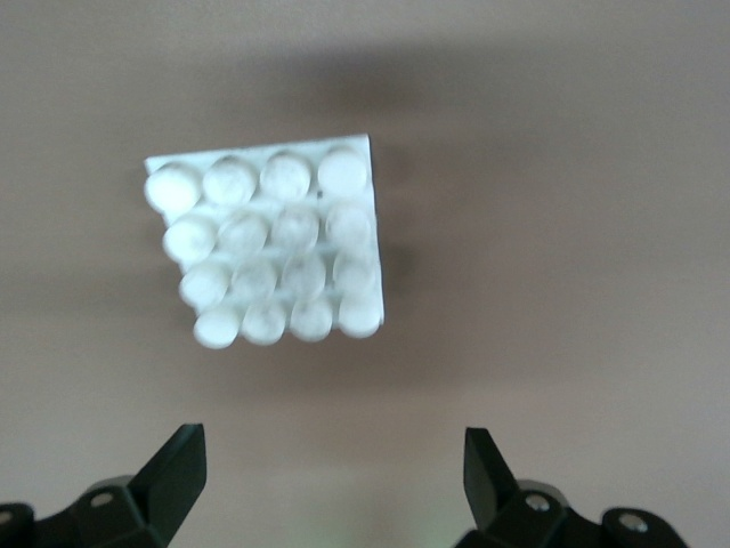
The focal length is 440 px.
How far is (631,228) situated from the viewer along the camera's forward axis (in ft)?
0.933

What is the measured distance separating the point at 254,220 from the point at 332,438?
8.32 inches

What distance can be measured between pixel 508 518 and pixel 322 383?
0.842 feet

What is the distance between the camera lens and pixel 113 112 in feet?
0.811

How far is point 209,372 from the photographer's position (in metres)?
0.340

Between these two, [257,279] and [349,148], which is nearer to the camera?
[349,148]

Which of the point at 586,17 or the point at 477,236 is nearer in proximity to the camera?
the point at 586,17

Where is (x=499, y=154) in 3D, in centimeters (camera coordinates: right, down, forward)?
(7.8, -7.2, 26.1)

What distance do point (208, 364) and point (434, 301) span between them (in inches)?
6.98

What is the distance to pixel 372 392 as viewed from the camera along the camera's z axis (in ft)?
1.150

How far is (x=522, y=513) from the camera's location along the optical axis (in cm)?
10.1

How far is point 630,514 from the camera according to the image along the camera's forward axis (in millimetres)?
97

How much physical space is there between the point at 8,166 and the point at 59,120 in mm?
47

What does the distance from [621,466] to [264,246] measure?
1.223 ft

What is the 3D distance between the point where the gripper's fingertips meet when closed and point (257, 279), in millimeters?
137

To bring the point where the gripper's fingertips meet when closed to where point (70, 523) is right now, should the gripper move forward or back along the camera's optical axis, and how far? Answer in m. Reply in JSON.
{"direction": "back", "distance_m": 0.064}

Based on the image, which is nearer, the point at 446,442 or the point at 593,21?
the point at 593,21

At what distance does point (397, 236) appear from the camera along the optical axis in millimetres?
287

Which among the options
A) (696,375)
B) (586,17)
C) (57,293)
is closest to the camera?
(586,17)

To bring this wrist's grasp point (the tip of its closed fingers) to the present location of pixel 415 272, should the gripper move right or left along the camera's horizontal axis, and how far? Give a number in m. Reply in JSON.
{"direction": "right", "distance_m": 0.043}

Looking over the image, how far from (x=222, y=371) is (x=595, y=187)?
0.956 ft

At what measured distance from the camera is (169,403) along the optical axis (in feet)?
1.163

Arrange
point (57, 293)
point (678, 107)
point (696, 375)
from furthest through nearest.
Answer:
point (696, 375) → point (57, 293) → point (678, 107)

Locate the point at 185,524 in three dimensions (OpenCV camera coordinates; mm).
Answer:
(-181, 247, 434)

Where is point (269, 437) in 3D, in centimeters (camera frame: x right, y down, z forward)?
(-8.4, 13.8, 37.5)

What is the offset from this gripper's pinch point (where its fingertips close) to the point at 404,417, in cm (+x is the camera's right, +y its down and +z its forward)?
(4.1, 5.7, 20.0)

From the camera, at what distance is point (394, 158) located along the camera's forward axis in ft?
0.860
